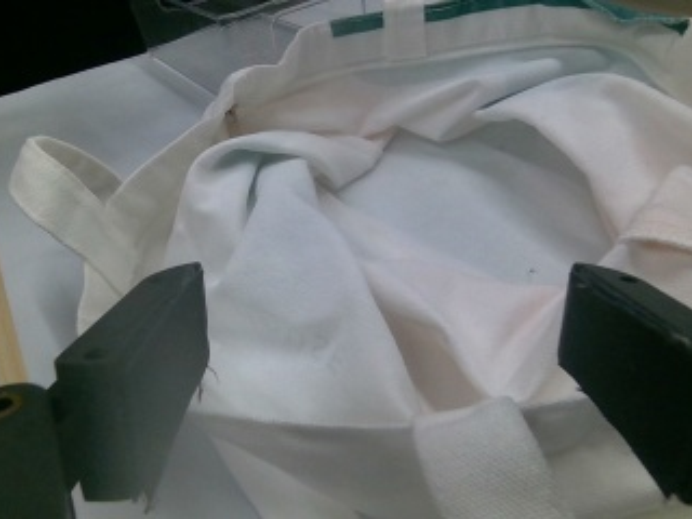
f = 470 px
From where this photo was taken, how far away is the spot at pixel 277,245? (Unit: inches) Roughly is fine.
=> 7 inches
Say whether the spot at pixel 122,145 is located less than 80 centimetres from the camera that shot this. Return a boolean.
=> True
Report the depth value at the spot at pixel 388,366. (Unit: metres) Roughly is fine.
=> 0.15 metres
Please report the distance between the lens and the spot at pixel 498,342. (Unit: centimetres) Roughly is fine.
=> 17 centimetres
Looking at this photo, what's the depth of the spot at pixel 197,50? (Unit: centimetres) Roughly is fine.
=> 39 centimetres
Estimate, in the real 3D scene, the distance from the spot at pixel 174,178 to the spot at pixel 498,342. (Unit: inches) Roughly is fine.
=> 7 inches
